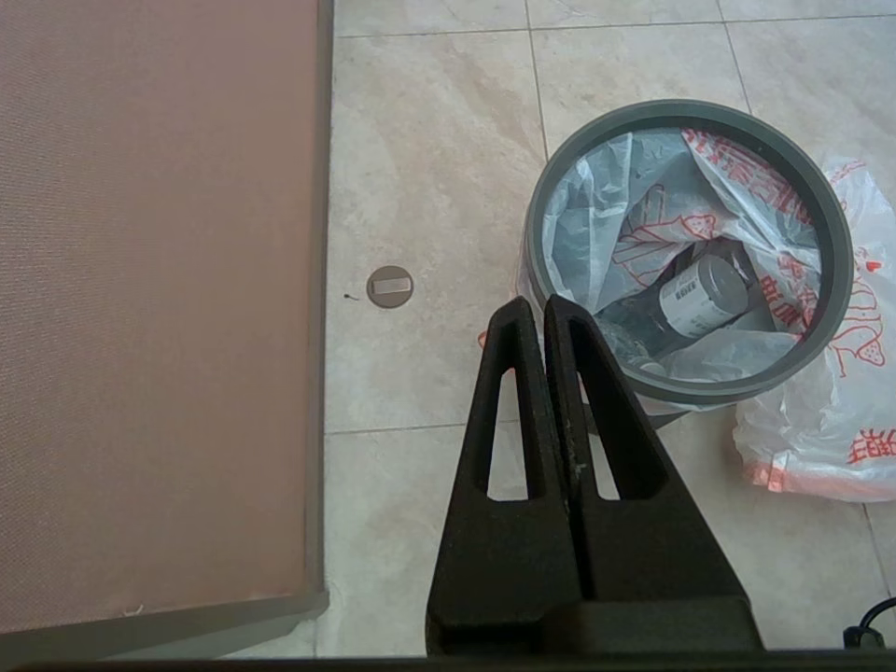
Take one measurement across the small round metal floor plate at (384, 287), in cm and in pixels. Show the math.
Physical size ≈ 5.9 cm
Opposite edges: (366, 287), (413, 287)
Apparent size = 413 − 366 = 47 px
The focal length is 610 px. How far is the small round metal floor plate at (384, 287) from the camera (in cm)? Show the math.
Depth = focal length × physical size ÷ apparent size = 610 × 5.9 ÷ 47 = 76.6 cm
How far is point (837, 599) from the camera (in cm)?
65.9
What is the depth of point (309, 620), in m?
0.618
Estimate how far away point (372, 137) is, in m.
0.856
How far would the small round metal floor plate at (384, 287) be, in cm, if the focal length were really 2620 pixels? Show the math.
Depth = focal length × physical size ÷ apparent size = 2620 × 5.9 ÷ 47 = 328.9 cm
